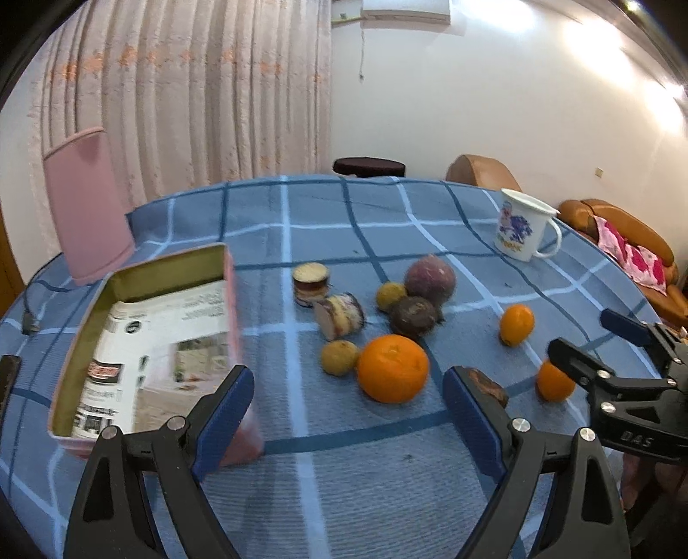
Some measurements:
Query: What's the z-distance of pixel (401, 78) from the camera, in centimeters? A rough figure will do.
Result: 178
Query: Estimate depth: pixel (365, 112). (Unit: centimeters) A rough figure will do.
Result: 207
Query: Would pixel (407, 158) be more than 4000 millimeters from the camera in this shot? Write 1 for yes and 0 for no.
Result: 0
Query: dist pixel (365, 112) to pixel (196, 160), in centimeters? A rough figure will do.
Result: 176
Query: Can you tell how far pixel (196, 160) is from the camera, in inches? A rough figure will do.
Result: 41
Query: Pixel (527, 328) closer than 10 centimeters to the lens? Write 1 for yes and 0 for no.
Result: 0
